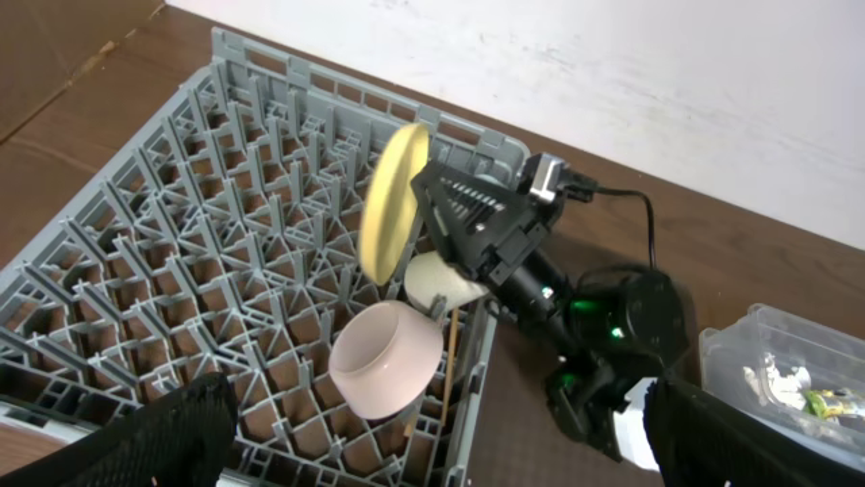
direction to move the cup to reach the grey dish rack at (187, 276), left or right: left
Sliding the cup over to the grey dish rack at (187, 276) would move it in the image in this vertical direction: up.
